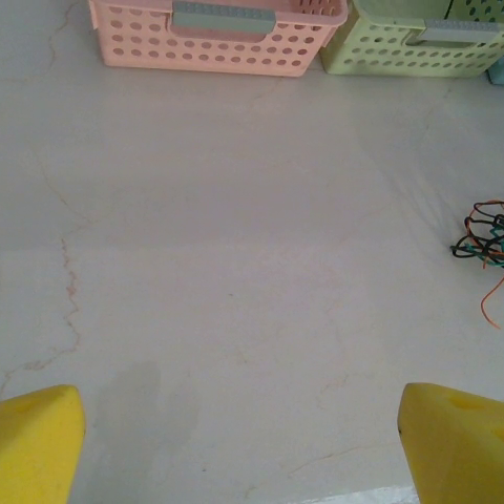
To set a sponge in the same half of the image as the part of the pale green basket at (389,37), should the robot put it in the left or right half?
right

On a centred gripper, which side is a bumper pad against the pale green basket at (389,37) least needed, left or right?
left

